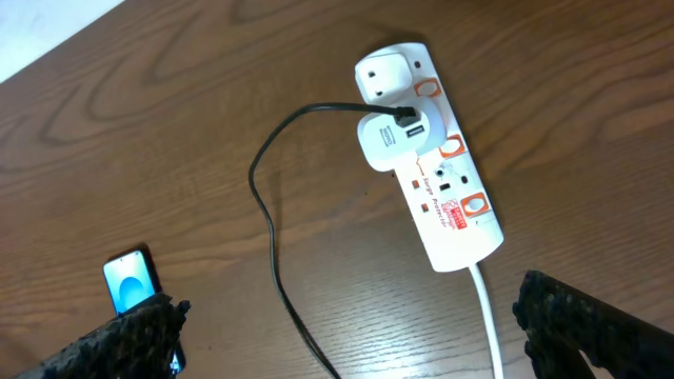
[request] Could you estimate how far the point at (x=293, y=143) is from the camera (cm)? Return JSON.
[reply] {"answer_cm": 36.3}
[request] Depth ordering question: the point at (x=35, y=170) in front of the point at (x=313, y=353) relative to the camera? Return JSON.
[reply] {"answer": false}
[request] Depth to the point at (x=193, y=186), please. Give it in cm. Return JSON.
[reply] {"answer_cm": 40.2}
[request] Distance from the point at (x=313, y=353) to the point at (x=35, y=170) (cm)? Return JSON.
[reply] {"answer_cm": 46.1}
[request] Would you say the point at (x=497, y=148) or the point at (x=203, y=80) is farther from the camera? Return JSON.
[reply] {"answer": "point at (x=203, y=80)"}
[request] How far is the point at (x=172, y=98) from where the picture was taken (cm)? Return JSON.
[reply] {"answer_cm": 40.6}
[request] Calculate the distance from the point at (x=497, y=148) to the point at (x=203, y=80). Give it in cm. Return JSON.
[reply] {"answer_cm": 32.2}
